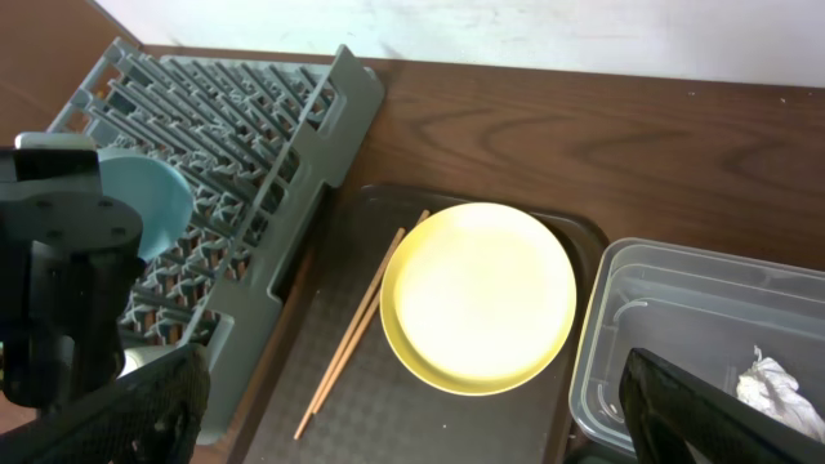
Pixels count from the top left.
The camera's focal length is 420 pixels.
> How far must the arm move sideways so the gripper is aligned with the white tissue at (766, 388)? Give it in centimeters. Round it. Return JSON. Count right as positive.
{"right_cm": 25}
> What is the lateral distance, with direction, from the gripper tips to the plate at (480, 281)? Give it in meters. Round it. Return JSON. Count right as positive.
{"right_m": 0.07}
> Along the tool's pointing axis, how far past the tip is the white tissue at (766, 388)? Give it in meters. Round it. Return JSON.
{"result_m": 0.15}
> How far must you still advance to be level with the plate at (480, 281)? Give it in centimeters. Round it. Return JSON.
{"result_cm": 28}
